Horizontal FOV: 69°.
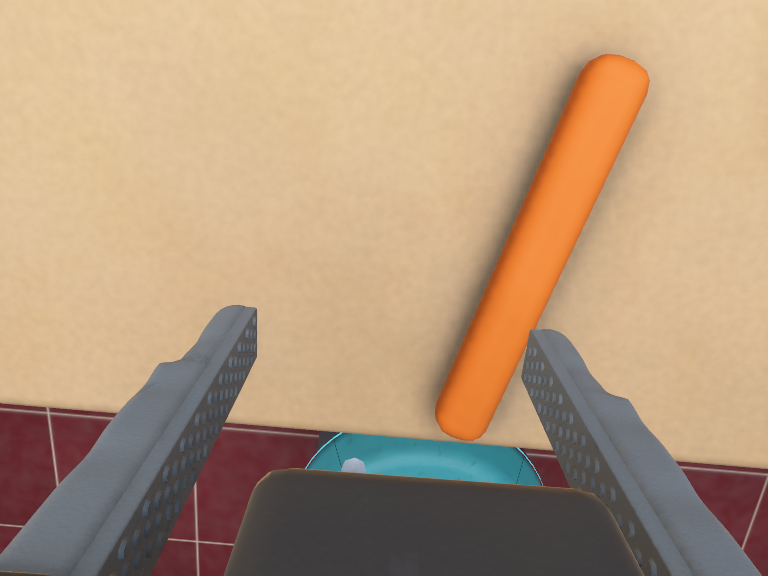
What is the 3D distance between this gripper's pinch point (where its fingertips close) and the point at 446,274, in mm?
100

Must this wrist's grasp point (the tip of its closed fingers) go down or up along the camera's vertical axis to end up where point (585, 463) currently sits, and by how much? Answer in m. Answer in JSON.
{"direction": "down", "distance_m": 0.020}

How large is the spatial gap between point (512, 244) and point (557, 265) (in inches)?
0.81

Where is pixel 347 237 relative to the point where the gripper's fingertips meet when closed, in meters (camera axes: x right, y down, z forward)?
(-0.019, -0.040, 0.089)

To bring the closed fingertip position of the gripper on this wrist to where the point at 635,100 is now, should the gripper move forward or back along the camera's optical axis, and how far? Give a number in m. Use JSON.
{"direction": "forward", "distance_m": 0.044}

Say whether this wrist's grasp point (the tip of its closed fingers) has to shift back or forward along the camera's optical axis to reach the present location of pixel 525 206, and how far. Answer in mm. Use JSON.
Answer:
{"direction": "forward", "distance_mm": 67}

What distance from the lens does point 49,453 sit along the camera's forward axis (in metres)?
1.184

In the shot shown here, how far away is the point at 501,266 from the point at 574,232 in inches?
1.30

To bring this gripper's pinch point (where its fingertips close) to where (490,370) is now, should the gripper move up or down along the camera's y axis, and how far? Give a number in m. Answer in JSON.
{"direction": "down", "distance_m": 0.020}

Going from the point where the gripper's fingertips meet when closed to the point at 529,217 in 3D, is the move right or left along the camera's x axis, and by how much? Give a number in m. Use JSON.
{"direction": "right", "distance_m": 0.058}

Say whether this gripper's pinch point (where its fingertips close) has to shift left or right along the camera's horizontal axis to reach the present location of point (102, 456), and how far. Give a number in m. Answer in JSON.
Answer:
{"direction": "left", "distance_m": 0.051}

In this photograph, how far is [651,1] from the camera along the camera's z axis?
0.223 m

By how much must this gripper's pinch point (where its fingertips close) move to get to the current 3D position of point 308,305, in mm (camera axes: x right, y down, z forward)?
(-39, -8, 100)

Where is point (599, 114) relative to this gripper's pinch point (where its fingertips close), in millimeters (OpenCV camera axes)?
(80, -83, 45)

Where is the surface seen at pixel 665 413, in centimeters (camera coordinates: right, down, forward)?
(14.3, 6.4, 28.2)

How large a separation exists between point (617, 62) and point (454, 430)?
169 mm

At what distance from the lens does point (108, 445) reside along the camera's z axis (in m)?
0.099

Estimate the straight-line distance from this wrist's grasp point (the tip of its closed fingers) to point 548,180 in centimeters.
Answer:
10.4

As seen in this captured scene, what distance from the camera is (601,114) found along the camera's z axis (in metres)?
0.212

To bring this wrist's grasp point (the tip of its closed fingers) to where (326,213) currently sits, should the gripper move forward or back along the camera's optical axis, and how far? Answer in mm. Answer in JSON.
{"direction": "forward", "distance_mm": 86}
